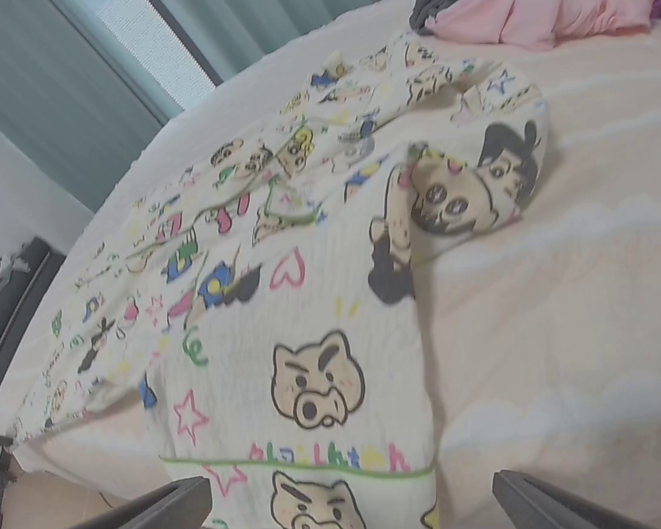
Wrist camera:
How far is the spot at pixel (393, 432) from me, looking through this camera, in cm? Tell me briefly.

Close to 10.0 cm.

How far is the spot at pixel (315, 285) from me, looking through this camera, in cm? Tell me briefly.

Close to 15.1 cm.

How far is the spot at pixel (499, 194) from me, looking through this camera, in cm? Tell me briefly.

Close to 14.7 cm.

